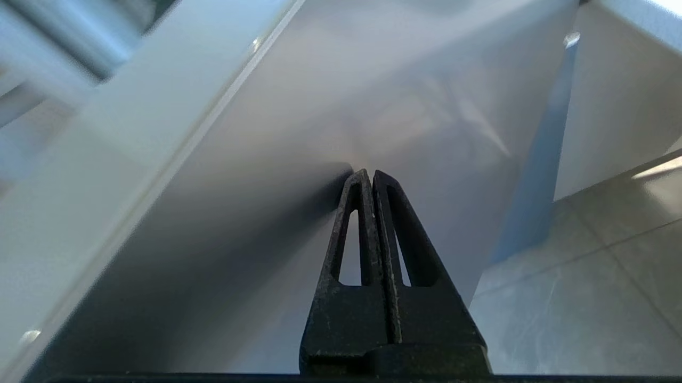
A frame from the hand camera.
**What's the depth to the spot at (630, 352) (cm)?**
approximately 85.2 centimetres

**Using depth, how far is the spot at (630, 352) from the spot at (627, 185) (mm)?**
approximately 469 millimetres

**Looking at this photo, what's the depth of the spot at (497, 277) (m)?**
approximately 1.049 metres

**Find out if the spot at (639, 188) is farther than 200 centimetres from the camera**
nope

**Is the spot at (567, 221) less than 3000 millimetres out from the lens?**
yep

